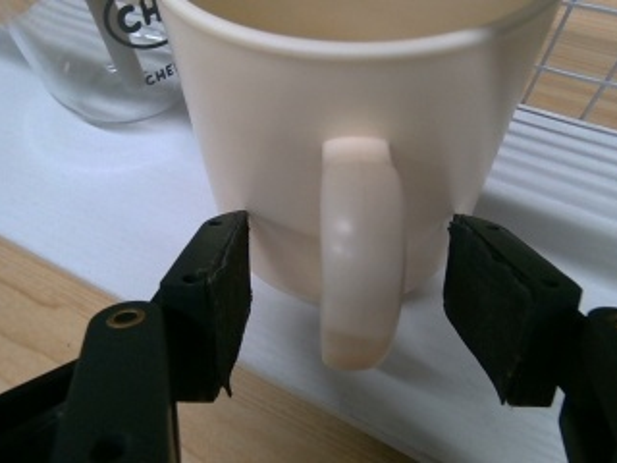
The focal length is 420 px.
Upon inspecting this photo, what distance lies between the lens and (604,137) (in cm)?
17.1

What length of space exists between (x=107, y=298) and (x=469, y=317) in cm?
13.1

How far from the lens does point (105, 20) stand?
14.2 cm

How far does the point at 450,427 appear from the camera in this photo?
0.115m

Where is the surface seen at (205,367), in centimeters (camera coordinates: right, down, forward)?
(-1.8, 2.4, 7.3)

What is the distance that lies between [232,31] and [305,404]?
0.112 m

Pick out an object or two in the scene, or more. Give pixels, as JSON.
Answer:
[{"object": "dark printed logo", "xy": [139, 16]}, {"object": "cream ceramic mug", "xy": [349, 145]}]

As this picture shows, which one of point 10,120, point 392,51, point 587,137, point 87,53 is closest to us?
point 392,51

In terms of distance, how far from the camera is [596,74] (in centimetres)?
21.9

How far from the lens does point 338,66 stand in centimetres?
6.3

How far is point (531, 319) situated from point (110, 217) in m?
0.145

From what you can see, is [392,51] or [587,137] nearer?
[392,51]

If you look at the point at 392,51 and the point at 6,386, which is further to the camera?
the point at 6,386

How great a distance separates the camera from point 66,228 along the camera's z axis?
6.18 inches

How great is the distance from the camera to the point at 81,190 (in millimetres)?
167

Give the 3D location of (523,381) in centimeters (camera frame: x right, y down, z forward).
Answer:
(3.9, 2.7, 7.4)

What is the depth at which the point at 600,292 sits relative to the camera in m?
0.134
